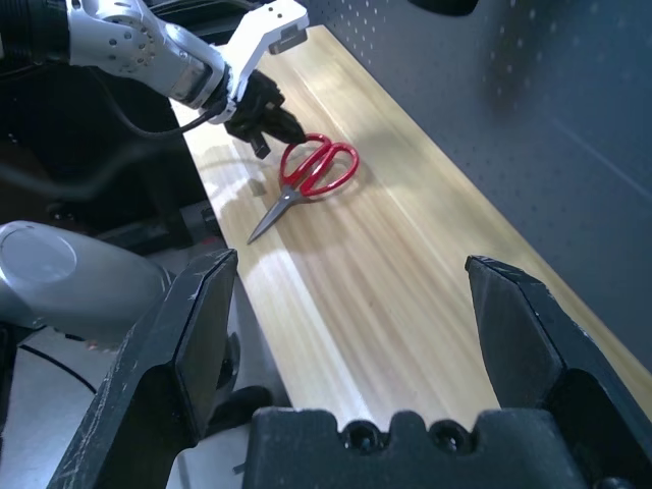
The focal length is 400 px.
Input: Which of these is closer to the viewer: the surface at (485,110) or the surface at (538,75)?
A. the surface at (538,75) B. the surface at (485,110)
Output: A
Input: How far is the surface at (591,308) from where the picture was taken?
A. 18.3 cm B. 78.4 cm C. 8.9 cm D. 37.9 cm
Output: D
Input: I want to know how far the surface at (370,309) is from the camera.
A. 75.6 cm B. 53.5 cm C. 37.9 cm
Output: C
Input: Find out if the surface at (285,72) is farther than 100 cm from the camera
A. Yes B. No
Output: B
Input: What's the range from the camera to the surface at (296,160)?
A. 115.9 cm B. 31.7 cm C. 48.8 cm D. 75.3 cm
Output: C
Input: Is it more than 20 cm from the camera to the surface at (42,281)?
A. No B. Yes
Output: B
